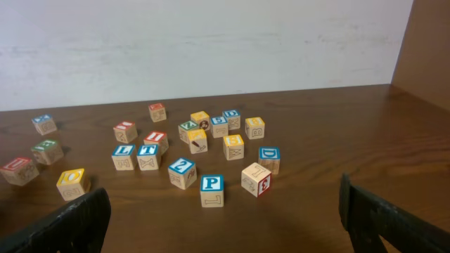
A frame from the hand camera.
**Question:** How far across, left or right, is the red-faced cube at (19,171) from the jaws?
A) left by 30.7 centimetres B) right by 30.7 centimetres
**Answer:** A

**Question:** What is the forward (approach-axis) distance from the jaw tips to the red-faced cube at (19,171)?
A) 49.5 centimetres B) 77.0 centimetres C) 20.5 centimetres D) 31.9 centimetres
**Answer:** C

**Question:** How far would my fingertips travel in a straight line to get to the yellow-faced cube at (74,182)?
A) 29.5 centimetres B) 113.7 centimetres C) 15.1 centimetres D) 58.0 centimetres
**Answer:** A

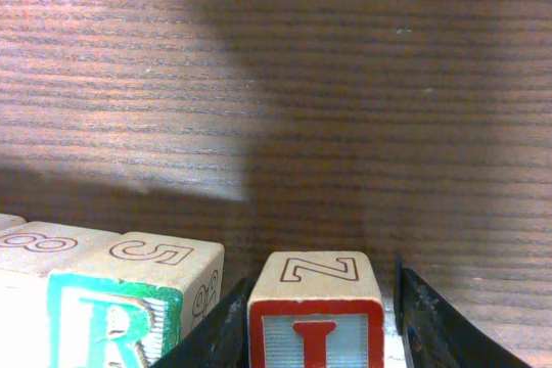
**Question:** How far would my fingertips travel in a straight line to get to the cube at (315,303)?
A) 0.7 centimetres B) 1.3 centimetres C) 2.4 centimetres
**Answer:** C

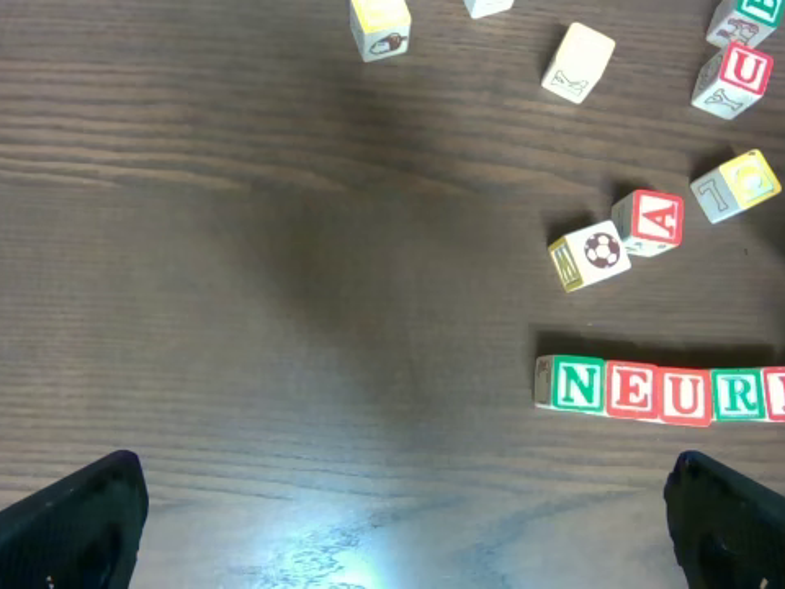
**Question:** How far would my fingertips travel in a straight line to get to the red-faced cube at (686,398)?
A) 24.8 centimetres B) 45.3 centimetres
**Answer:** A

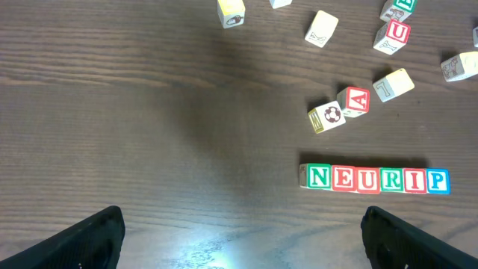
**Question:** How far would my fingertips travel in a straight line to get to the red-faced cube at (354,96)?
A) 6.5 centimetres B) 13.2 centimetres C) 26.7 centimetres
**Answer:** C

